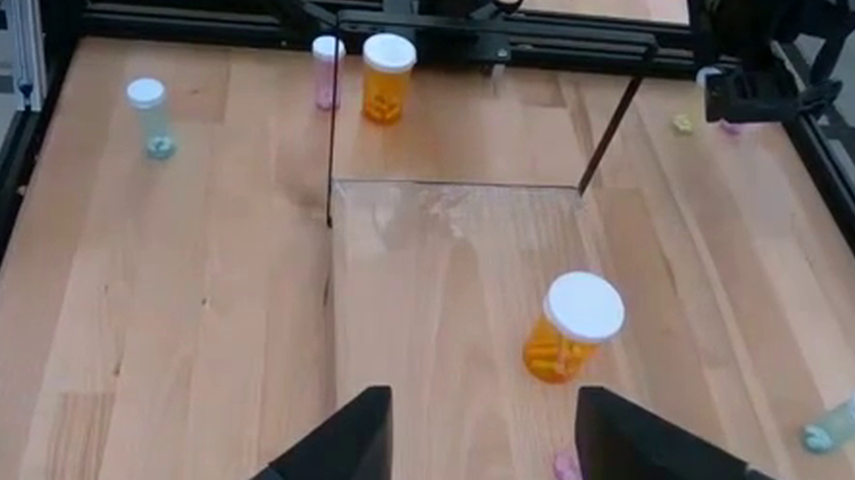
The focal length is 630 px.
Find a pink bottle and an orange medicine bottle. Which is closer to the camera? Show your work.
Pink bottle: at (329, 47), depth ≈ 53.8 cm
Orange medicine bottle: at (579, 322), depth ≈ 35.6 cm
Compare the depths: 35.6 < 53.8
Answer: orange medicine bottle
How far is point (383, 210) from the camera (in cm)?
46.9
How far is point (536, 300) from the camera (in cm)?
44.2
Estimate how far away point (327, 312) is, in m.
0.465
